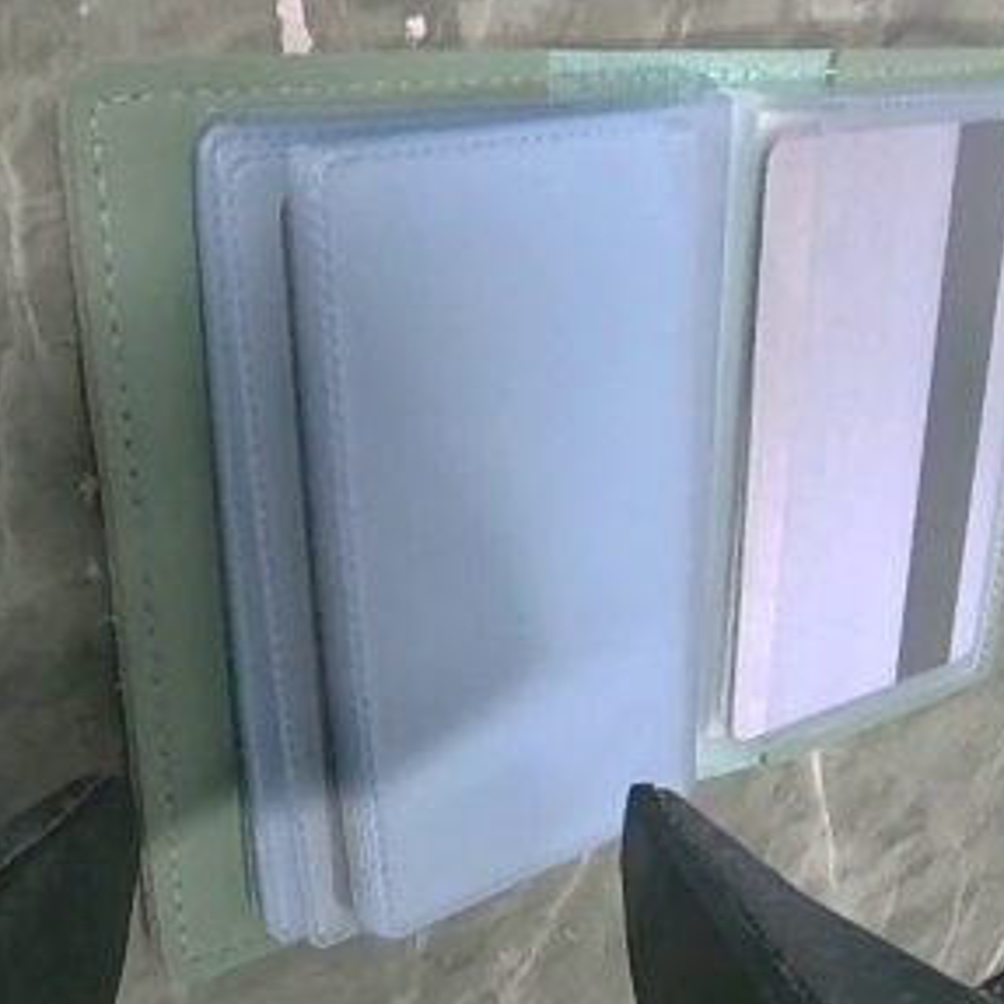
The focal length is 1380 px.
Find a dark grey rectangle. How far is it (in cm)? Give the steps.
Location: (988, 141)
Edges: (925, 669), (991, 124)
Size in the image = √((991 − 925)² + (669 − 124)²) = 549 px
Actual size ≈ 8.3 cm
Distance from the camera = focal length × actual size ÷ size in the image = 1380 × 8.3 ÷ 549 = 20.9 cm
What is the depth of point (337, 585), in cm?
15.4
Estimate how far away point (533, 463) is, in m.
0.161
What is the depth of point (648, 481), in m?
0.172
